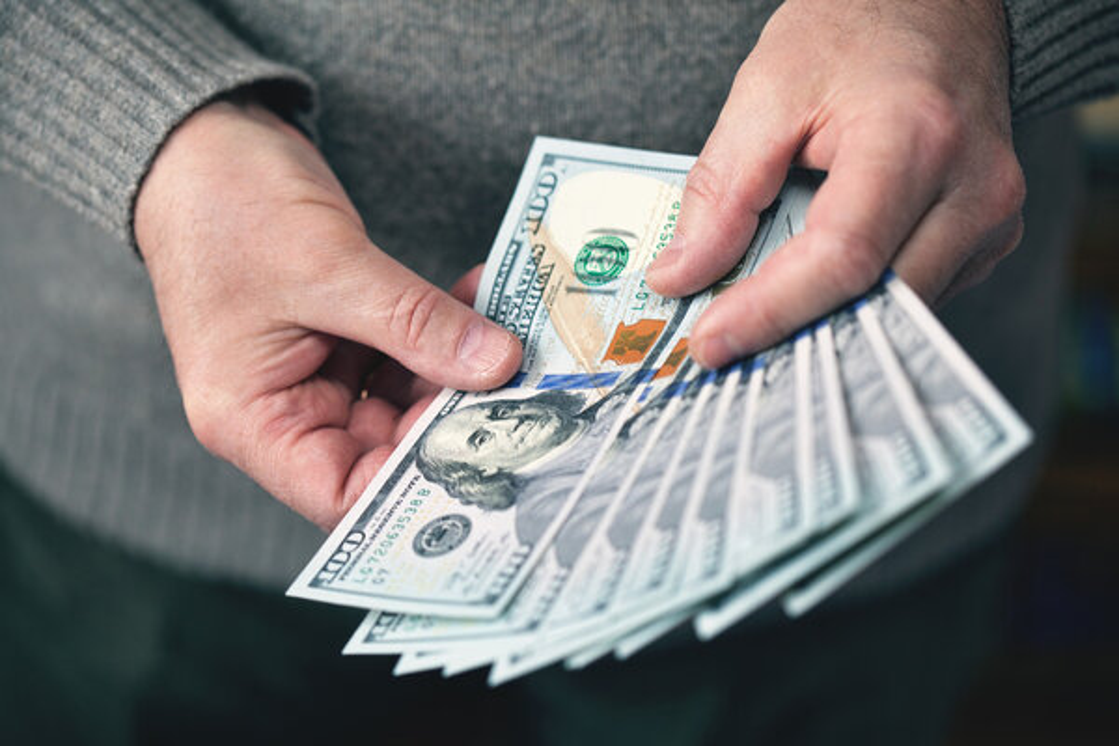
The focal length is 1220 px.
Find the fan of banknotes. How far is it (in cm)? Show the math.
Location: (648, 446)
Opposite edges: (290, 592), (955, 345)
Size in pixels = √((955 − 290)² + (592 − 345)²) = 709 px
Actual size ≈ 21.2 cm
Depth = focal length × actual size ÷ size in pixels = 1220 × 21.2 ÷ 709 = 36.5 cm
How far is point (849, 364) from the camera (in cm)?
34.8
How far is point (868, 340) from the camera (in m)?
0.348
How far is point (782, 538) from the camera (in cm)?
30.9
